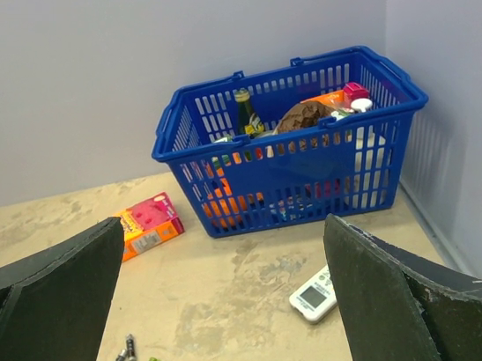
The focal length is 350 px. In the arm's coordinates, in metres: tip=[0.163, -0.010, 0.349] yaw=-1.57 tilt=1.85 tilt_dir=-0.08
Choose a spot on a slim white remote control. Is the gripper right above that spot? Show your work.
Slim white remote control: at (313, 298)
Spot straight below the gripper: below the image
Gap right in the image ≈ 0.042 m
Gap up in the image ≈ 0.189 m
Image right, in the arm's axes = (cos(yaw), sin(yaw)) = (cos(-1.57), sin(-1.57)) = (0.001, -1.000)
Image up, in the arm's axes = (-sin(yaw), cos(yaw)) = (1.000, 0.001)
Move = gap right · image right + gap up · image up = 0.042 · (0.001, -1.000) + 0.189 · (1.000, 0.001) = (0.189, -0.042) m
New position = tip + move = (0.163, -0.010) + (0.189, -0.042) = (0.352, -0.052) m
Distance to move = √(0.189² + (-0.042)²) = 0.194 m
Lined up (within 0.02 m)? 0.194 ≥ 0.02, so no
